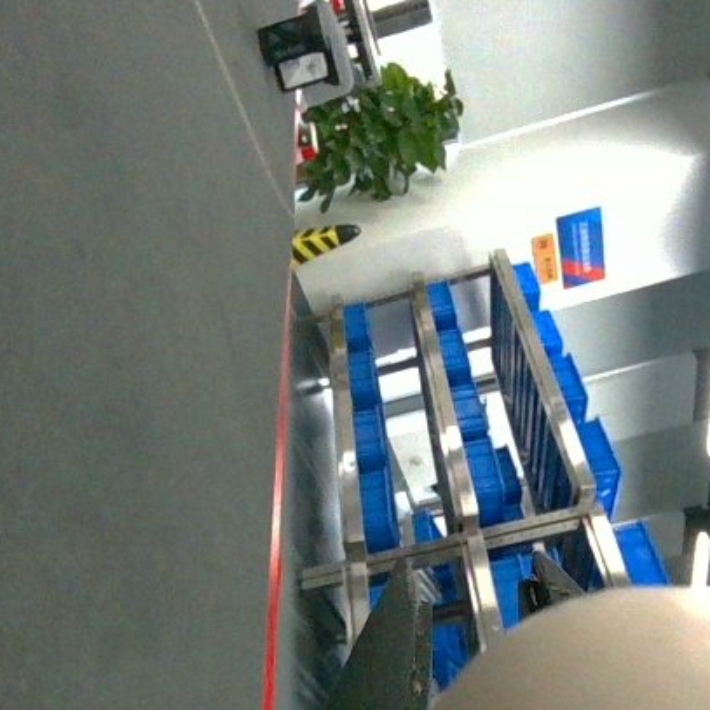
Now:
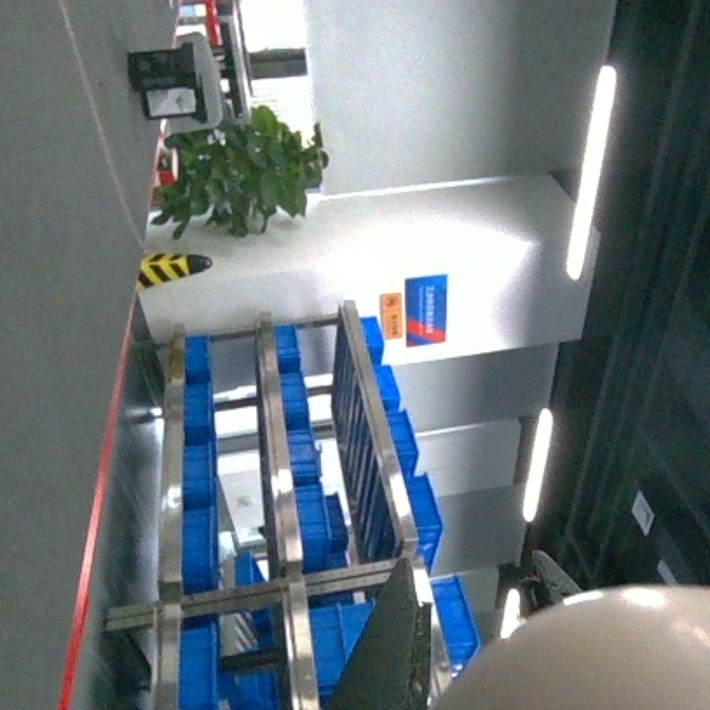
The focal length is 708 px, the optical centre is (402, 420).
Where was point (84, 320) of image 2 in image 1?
[248, 294]
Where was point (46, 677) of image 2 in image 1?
[251, 634]
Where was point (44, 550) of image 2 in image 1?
[237, 515]
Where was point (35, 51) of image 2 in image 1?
[174, 39]
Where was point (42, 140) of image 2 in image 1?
[190, 124]
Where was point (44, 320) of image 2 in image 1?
[212, 297]
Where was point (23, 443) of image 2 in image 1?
[207, 416]
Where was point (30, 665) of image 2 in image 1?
[236, 623]
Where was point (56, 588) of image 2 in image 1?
[252, 550]
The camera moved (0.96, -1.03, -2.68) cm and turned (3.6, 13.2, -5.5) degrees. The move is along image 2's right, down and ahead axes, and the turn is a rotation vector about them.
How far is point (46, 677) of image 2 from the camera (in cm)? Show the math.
In image 1: (251, 634)
Lens distortion: small
With the camera's turn undone = (251, 634) rotated by (-3.6, -13.2, 5.5) degrees = (38, 679)
Parallax in x = 38 − 46 = -8 px, too small to triangulate
Estimated depth ≈ 61.2 cm
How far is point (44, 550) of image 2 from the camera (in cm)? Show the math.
In image 1: (237, 515)
Lens distortion: small
With the camera's turn undone = (237, 515) rotated by (-3.6, -13.2, 5.5) degrees = (37, 545)
Parallax in x = 37 − 44 = -7 px, too small to triangulate
Estimated depth ≈ 65.5 cm
